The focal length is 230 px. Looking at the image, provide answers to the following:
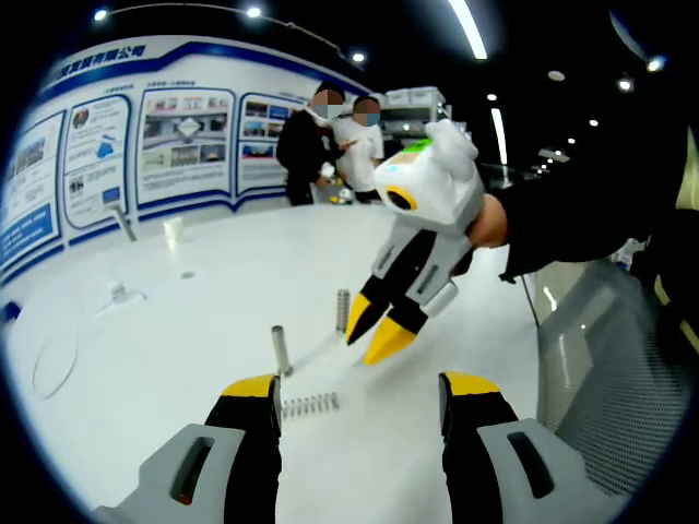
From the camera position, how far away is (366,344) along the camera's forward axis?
0.878 ft

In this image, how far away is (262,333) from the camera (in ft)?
0.884

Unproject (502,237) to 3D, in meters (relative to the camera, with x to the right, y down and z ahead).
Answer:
(0.141, -0.030, 0.189)

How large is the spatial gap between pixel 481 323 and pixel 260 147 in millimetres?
2460

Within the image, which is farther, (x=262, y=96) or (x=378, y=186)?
(x=262, y=96)

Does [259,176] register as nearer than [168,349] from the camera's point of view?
No

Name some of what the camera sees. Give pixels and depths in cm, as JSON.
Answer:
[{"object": "spring", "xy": [308, 405], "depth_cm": 18.0}, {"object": "pin", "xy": [282, 349], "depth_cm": 19.7}]

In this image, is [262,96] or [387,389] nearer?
[387,389]

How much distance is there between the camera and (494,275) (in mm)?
486

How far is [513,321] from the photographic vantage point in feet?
1.014

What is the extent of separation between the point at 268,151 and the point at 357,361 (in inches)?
97.50

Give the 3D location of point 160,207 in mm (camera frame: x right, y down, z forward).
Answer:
(-1653, -511, 1396)

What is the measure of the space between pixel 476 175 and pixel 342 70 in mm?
3475

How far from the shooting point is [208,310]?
0.297 meters

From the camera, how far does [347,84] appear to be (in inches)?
100.09

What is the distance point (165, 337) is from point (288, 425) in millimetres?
212

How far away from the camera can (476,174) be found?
150 mm

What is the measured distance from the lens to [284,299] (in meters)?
0.350
